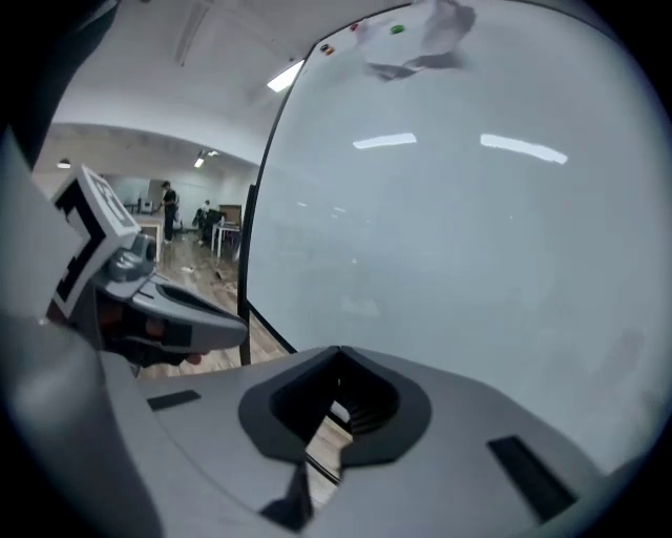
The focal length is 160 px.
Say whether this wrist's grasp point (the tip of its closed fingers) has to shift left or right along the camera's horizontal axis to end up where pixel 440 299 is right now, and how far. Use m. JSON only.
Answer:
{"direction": "right", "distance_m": 0.106}

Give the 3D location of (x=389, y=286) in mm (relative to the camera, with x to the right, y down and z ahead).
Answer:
(56, 19, 170)

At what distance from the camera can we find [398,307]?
0.164 meters

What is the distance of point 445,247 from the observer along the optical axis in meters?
0.133

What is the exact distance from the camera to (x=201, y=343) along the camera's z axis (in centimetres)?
9.2

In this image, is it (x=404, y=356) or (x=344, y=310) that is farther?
(x=344, y=310)

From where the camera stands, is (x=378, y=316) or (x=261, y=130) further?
(x=261, y=130)

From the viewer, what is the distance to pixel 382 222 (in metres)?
0.171

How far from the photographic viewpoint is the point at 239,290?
16.59 inches

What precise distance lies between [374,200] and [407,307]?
0.127 meters

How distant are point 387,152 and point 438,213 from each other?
9.6 centimetres

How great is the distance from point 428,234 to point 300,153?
0.266 metres

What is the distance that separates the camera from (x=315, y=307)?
0.242 metres

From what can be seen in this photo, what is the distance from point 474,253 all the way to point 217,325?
0.739 feet

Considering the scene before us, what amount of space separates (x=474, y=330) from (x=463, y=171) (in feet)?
0.499

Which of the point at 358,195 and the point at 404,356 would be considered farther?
the point at 358,195

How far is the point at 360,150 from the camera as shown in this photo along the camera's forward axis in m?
0.181

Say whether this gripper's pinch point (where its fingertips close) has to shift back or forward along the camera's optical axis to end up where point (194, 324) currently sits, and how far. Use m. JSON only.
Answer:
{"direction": "back", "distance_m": 0.020}

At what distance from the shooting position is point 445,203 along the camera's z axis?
130 mm

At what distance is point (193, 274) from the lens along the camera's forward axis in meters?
2.123

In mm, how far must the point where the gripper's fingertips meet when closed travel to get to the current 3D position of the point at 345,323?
104

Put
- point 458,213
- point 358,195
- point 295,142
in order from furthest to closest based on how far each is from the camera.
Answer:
1. point 295,142
2. point 358,195
3. point 458,213

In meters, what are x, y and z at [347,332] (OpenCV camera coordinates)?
(0.012, 0.086, 0.207)

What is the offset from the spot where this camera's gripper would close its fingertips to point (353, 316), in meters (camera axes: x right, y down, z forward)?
(0.026, 0.009, 0.094)

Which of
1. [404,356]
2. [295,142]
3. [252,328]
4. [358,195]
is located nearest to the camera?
[404,356]

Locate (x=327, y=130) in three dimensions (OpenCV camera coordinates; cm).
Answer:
(-1.9, -22.9, 21.4)

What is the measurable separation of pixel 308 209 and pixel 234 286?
2.545 meters
